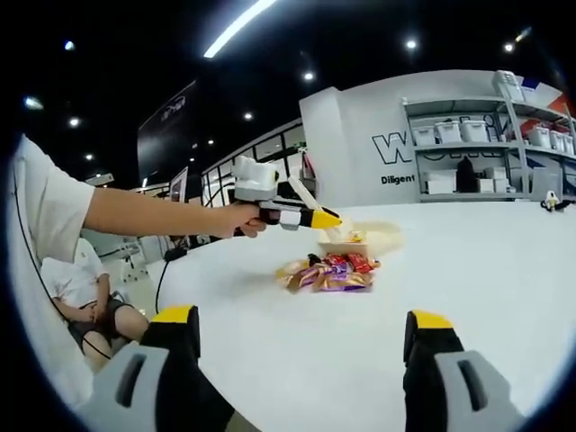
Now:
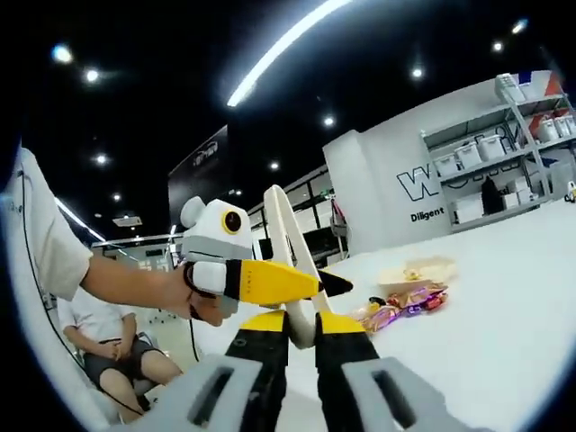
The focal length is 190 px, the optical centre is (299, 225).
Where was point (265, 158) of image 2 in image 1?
[238, 108]
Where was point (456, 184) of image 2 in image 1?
[432, 156]
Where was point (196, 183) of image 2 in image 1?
[164, 137]
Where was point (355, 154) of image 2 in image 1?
[332, 111]
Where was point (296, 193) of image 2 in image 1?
[268, 143]
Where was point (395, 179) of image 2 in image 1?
[370, 140]
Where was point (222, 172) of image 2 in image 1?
[187, 126]
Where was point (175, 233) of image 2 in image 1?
[147, 186]
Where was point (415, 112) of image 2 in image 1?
[401, 81]
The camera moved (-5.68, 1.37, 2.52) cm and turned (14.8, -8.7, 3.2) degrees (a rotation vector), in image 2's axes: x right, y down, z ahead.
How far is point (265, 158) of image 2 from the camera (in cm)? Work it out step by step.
Same point in image 1: (238, 108)
Lens distortion: too large to triangulate
Depth by eye ≈ 362.8 cm
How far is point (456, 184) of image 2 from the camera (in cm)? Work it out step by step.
Same point in image 1: (432, 156)
Lens distortion: too large to triangulate
Depth by eye ≈ 184.0 cm
